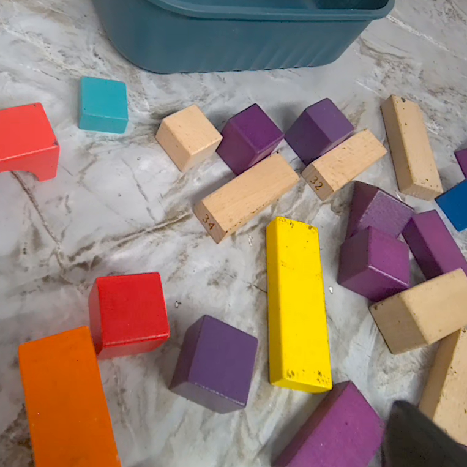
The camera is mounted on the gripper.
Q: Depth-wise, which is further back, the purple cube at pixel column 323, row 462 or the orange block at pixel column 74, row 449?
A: The purple cube.
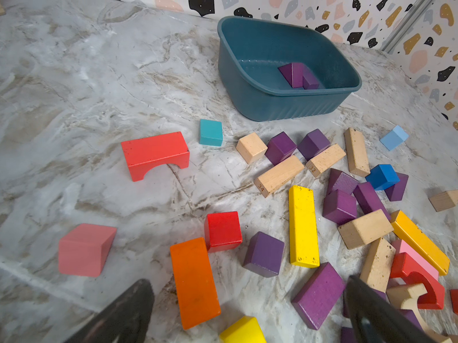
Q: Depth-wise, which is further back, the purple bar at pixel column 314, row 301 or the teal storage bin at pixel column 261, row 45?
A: The teal storage bin.
